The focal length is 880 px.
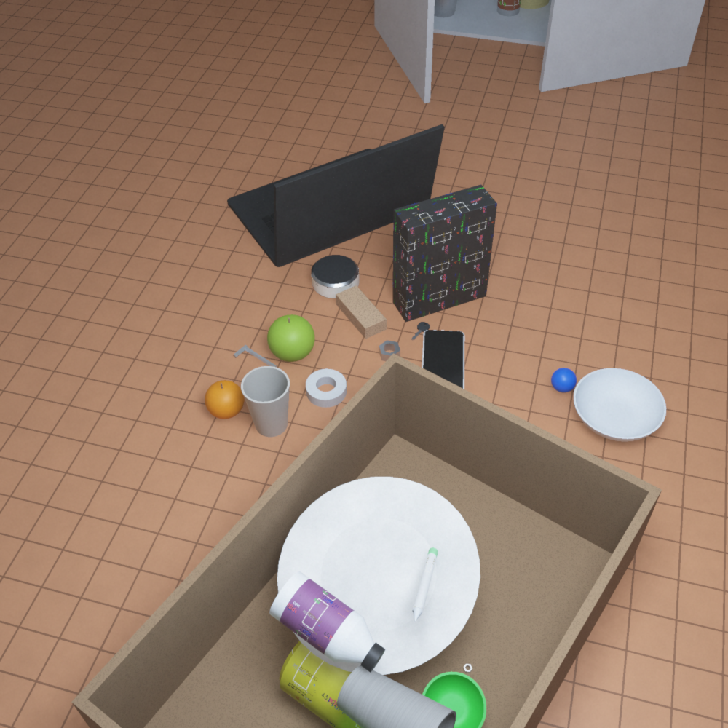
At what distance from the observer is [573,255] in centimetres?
163.0

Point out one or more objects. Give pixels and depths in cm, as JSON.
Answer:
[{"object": "box", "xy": [361, 311], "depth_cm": 150.4}, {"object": "key", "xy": [421, 329], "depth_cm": 150.7}]

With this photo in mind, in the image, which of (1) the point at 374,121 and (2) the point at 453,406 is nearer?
(2) the point at 453,406

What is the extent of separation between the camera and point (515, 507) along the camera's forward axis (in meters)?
1.269

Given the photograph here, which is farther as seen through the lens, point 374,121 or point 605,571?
point 374,121

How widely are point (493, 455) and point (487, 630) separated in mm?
236

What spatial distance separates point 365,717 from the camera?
95.0 cm

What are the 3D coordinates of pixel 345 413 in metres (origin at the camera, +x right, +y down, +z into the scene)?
(-0.025, 0.066, 1.176)

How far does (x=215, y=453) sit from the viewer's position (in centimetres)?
134.6

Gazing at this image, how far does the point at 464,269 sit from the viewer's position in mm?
1488

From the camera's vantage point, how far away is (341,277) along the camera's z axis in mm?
1549

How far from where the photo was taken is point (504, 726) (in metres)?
1.066

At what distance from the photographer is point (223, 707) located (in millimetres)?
1088

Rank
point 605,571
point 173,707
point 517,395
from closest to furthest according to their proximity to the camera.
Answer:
point 605,571
point 173,707
point 517,395

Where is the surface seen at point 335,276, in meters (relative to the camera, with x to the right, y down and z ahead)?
(-0.049, -0.154, 1.552)

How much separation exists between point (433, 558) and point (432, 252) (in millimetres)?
544

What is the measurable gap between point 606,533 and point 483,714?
301 mm

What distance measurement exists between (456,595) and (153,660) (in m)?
0.362
